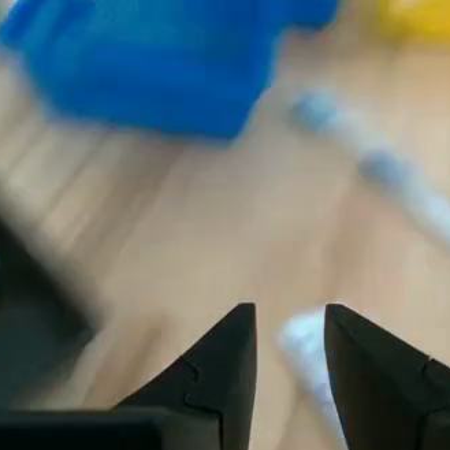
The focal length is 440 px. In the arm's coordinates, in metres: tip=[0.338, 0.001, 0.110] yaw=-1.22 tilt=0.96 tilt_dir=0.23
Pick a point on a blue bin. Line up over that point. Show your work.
Blue bin: pixel (149, 63)
Going straight down, the gripper lands at: (234, 434)
Gap right in the image ≈ -0.059 m
Gap up in the image ≈ 0.178 m
Image right, in the arm's axes = (cos(yaw), sin(yaw)) = (cos(-1.22), sin(-1.22)) = (0.344, -0.939)
Image up, in the arm's axes = (-sin(yaw), cos(yaw)) = (0.939, 0.344)
Move = gap right × image right + gap up × image up = -0.059 × (0.344, -0.939) + 0.178 × (0.939, 0.344) = (0.147, 0.117) m
Goal = tip + move = (0.338, 0.001) + (0.147, 0.117) = (0.485, 0.118) m
Length of the move = √(0.147² + 0.117²) = 0.188 m
Lined up to begin with (within 0.02 m)? 0.188 ≥ 0.02, so no
